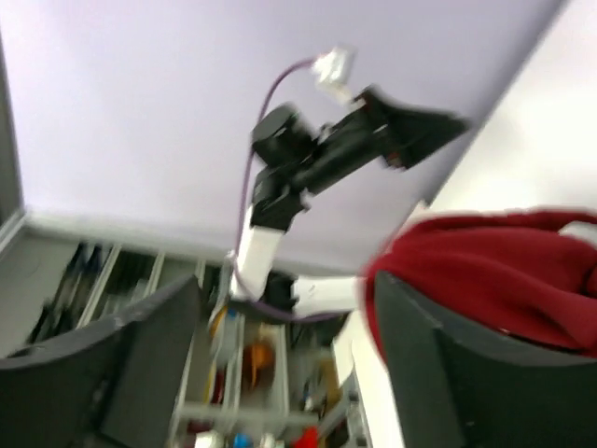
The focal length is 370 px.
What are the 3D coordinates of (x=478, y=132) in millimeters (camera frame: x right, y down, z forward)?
(382, -204, 788)

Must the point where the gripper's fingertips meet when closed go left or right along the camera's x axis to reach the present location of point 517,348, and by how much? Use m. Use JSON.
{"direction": "right", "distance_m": 0.047}

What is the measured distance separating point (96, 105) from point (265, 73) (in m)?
0.333

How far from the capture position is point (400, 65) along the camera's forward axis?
725 mm

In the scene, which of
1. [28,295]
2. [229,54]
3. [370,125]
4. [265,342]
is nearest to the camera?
[370,125]

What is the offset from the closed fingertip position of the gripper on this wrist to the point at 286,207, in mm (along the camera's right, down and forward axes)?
(-13, -45, 360)

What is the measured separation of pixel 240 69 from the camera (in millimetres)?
696

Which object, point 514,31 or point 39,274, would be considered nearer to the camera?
point 514,31

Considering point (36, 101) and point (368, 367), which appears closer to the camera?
point (36, 101)

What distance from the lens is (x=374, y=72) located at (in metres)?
0.724

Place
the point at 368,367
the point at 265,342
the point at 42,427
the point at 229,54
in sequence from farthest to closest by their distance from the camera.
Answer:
the point at 265,342
the point at 368,367
the point at 229,54
the point at 42,427

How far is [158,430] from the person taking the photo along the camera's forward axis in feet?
0.341

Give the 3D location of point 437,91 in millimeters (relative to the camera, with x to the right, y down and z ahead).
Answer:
(284, -282, 762)

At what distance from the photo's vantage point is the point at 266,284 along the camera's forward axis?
648 millimetres

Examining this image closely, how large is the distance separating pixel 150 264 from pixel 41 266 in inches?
24.52

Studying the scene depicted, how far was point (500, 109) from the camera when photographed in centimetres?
68.8

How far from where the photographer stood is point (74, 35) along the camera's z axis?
62.8cm

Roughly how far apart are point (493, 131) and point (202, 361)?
2411mm

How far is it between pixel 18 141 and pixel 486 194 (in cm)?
92.1

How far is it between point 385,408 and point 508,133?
638 mm

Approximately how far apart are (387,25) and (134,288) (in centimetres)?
185.4

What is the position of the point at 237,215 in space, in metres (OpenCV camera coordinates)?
(-0.153, -0.028, 0.898)

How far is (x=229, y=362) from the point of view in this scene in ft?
8.260

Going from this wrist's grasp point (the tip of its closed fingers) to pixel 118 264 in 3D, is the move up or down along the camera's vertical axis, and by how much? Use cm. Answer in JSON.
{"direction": "down", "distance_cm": 19.4}

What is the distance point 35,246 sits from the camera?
216.4 centimetres

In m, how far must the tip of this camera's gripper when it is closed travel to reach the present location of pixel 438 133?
0.332

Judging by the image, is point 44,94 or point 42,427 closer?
point 42,427
